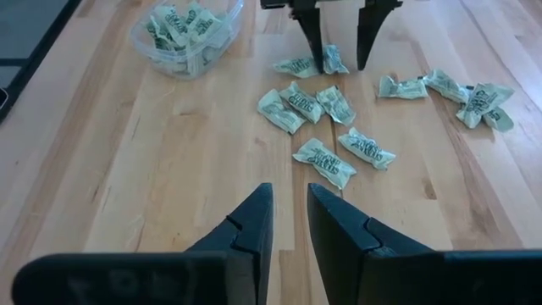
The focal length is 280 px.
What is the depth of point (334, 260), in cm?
8.0
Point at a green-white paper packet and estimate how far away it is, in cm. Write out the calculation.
Pixel: (315, 155)
Edges: (302, 146), (347, 181)
Span in the image = sqrt((347 - 302)**2 + (181 - 146)**2) = 57 px
True span ~ 5.6 cm
Depth = focal length * true span / span in the image = 280 * 5.6 / 57 = 27.5 cm
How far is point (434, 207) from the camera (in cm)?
24.3
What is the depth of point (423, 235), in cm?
23.1
